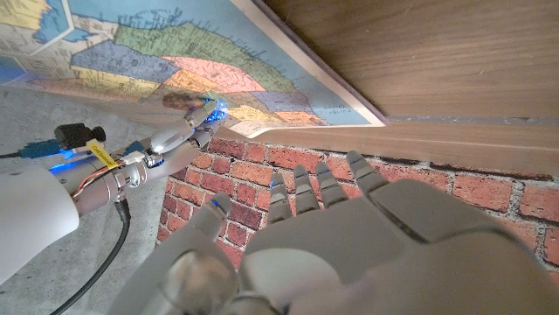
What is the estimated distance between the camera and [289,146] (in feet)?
2.026

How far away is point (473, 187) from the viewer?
1.308 feet

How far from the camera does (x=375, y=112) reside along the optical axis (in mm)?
246

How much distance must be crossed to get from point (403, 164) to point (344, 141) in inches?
6.63

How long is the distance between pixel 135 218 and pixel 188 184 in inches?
11.33

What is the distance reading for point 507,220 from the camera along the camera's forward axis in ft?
1.220

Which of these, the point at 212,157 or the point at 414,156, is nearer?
the point at 414,156

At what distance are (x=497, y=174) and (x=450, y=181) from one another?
0.073m

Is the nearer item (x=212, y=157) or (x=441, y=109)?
(x=441, y=109)

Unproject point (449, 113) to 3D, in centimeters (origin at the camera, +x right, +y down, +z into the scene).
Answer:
(18.9, -4.9, 21.1)

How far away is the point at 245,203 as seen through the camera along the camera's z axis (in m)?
0.671

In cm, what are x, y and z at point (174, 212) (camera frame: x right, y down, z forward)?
(-44.5, 19.9, 85.5)

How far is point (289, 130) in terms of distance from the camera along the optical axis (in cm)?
43.1

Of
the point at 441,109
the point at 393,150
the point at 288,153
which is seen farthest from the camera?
the point at 288,153

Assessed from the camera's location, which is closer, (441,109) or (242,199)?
(441,109)

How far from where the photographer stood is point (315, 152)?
0.573 meters

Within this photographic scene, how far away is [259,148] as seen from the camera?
2.216 feet

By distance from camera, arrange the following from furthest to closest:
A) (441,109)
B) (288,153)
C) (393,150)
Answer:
1. (288,153)
2. (393,150)
3. (441,109)

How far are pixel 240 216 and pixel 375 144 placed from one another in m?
0.474

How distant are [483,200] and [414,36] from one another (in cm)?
44.5

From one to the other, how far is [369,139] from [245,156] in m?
0.437

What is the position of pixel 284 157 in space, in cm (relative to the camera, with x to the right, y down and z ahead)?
(2.9, -1.7, 62.3)

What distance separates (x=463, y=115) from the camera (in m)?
0.207
